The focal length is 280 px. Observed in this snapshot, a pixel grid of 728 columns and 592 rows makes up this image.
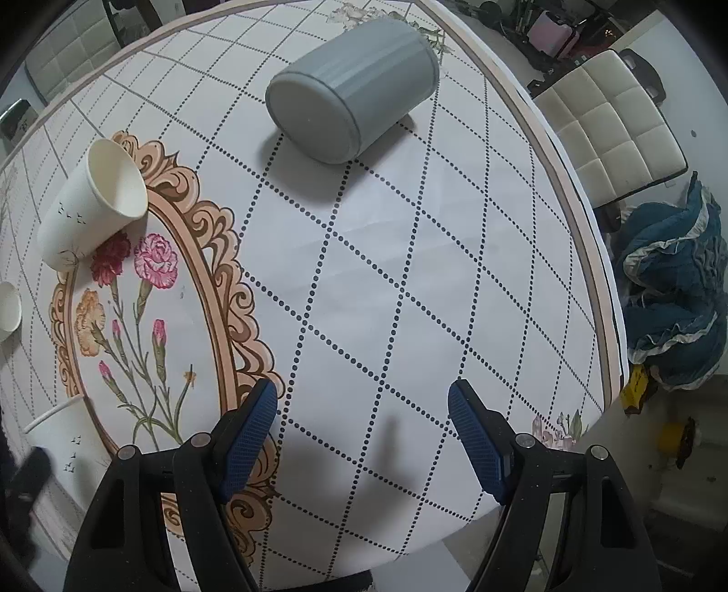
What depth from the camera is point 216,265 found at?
0.549 ft

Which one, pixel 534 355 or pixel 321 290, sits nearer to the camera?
pixel 321 290

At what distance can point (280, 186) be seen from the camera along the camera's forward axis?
17.9cm

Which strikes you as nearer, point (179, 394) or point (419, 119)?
point (179, 394)

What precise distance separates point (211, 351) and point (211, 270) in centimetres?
5.4

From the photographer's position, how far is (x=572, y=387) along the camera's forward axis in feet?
0.704

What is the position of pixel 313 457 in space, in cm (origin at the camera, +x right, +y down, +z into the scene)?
(-3.3, 10.1, 17.1)

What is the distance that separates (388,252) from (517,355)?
0.442 ft

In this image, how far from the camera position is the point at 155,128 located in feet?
0.527

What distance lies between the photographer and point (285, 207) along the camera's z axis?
0.179 m

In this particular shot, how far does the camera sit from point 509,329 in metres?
0.203

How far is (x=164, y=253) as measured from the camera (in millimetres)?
161

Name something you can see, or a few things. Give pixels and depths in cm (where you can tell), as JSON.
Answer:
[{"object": "grey mug", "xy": [353, 89], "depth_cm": 11.7}, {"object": "white chair", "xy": [610, 123]}, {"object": "tipped paper cup", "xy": [93, 203]}, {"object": "round table", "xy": [410, 273], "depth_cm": 19.0}]

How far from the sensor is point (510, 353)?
0.202m

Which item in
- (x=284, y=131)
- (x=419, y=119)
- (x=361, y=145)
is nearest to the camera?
(x=361, y=145)

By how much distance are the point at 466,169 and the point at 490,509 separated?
308 mm

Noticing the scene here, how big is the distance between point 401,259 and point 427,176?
0.246 ft

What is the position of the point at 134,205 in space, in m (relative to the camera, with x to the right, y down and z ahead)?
(-0.163, -0.074, 0.141)
